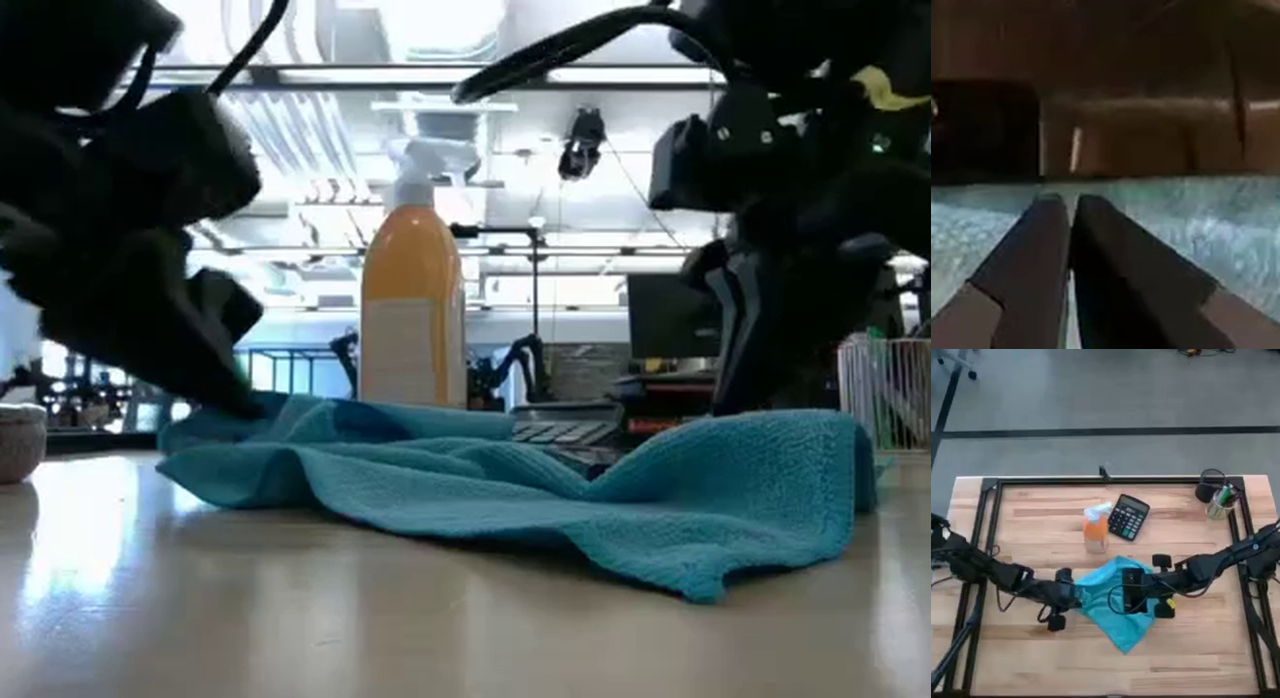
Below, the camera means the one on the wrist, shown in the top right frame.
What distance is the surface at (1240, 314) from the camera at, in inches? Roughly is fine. Its depth is about 3 inches.
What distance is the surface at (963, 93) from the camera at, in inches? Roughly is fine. Its depth is about 5 inches.
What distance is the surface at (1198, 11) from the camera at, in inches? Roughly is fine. Its depth is about 5 inches.
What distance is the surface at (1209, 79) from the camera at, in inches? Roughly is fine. Its depth is about 5 inches.
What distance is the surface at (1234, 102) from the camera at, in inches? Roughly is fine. Its depth is about 5 inches.
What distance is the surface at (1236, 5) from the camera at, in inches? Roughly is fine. Its depth is about 5 inches.
